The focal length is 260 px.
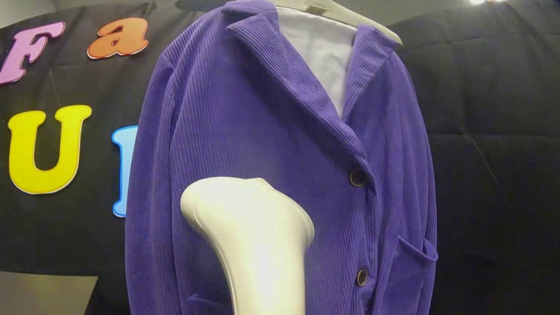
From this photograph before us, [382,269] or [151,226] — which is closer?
[151,226]

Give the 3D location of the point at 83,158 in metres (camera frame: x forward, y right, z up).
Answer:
(0.607, -0.575, 0.033)

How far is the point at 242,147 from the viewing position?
237 millimetres

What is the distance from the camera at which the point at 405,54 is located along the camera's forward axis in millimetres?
855

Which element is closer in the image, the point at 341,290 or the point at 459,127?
the point at 341,290

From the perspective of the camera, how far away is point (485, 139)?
0.558 meters

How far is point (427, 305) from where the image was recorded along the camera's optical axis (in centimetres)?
30.9

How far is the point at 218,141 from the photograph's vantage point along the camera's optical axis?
22.9 centimetres

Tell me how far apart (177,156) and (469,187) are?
2.387ft

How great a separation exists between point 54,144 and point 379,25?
0.888m

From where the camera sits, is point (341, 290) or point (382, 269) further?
point (382, 269)

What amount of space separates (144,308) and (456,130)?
2.807ft

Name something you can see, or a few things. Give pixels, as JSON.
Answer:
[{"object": "black quilted cloth wall", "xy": [531, 151]}]

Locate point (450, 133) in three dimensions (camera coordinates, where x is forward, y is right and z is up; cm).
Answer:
(66.5, 51.5, 11.2)

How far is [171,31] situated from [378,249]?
103.5cm

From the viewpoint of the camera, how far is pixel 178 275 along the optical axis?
0.621 feet

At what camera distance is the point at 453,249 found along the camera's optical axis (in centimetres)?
58.4

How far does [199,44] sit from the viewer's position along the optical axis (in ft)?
0.805
